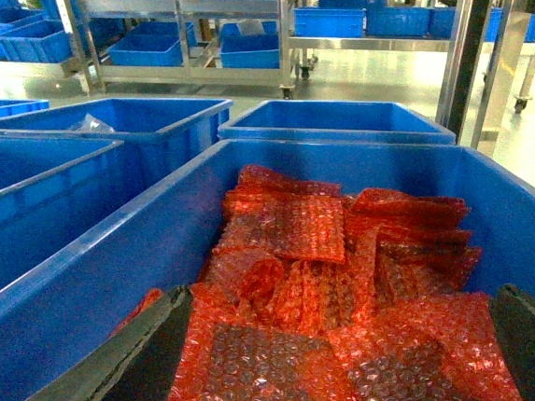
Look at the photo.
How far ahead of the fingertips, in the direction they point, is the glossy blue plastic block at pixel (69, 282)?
8.6 cm
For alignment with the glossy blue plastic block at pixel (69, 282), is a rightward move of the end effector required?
No
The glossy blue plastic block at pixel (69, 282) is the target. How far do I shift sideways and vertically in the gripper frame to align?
Left: 14.6 cm and down: 7.3 cm
